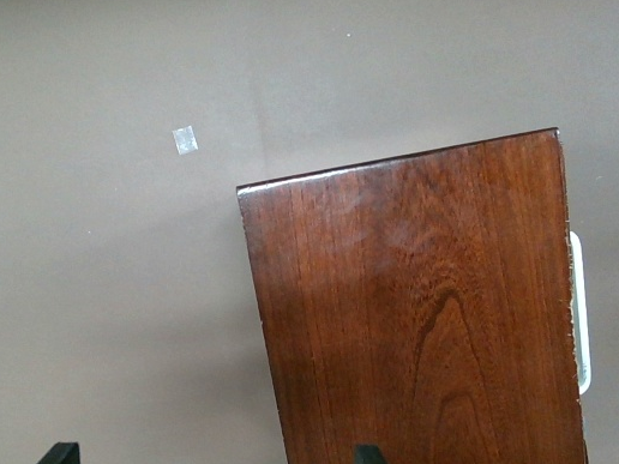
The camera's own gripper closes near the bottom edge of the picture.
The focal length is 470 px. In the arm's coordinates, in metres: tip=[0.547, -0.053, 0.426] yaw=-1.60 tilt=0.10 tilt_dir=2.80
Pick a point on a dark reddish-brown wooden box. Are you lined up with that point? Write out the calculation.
Dark reddish-brown wooden box: at (418, 348)
Going straight down, the gripper lands at: (249, 266)
Error right in the picture ≈ 0.145 m
Error up in the picture ≈ -0.039 m
Picture right, in the arm's axes = (cos(yaw), sin(yaw)) = (cos(-1.60), sin(-1.60)) = (-0.029, -1.000)
Picture up, in the arm's axes = (-sin(yaw), cos(yaw)) = (1.000, -0.029)
Move = error right · picture right + error up · picture up = 0.145 · (-0.029, -1.000) + (-0.039) · (1.000, -0.029) = (-0.043, -0.144) m
Goal = tip + move = (0.547, -0.053) + (-0.043, -0.144) = (0.504, -0.197) m
Distance to move = √((-0.043)² + (-0.144)²) = 0.150 m
Lined up (within 0.02 m)? 0.150 ≥ 0.02, so no
